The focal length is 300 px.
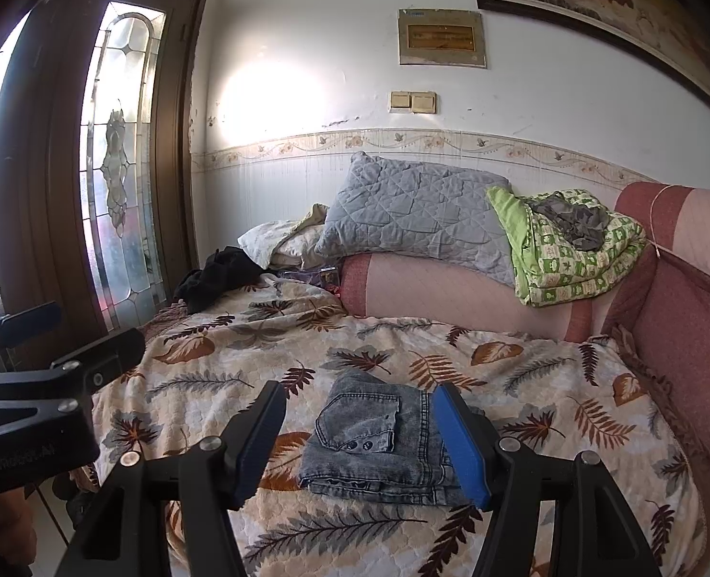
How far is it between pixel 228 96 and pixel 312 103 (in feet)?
1.618

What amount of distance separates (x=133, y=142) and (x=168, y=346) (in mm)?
955

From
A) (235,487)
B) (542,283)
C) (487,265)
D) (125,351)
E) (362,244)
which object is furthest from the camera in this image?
(362,244)

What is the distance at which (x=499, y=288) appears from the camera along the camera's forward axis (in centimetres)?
75.3

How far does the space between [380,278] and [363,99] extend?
0.726 metres

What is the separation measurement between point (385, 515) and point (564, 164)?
1.170m

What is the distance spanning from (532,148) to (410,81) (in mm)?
514

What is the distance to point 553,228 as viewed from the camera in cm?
66.1

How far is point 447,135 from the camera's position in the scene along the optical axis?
0.930 m

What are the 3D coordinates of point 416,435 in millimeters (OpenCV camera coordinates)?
(87, 205, 368)

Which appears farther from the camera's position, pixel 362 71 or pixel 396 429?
pixel 362 71

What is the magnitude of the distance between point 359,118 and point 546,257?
2.756 feet

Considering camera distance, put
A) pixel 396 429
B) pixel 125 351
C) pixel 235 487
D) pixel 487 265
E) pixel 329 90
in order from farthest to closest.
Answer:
pixel 329 90, pixel 487 265, pixel 396 429, pixel 125 351, pixel 235 487

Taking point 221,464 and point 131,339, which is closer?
point 221,464

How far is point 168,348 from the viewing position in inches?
24.16

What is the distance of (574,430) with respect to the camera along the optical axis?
37.9 cm

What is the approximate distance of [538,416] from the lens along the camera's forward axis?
0.432 m

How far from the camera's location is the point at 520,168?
34.51 inches

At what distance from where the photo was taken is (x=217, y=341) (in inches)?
25.32

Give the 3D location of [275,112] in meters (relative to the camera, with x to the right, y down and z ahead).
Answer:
(-0.351, -0.786, 1.102)

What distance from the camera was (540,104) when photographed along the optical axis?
2.512ft

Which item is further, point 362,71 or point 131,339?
point 362,71

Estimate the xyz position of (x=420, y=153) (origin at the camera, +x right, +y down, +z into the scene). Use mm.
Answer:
(240, -502, 983)
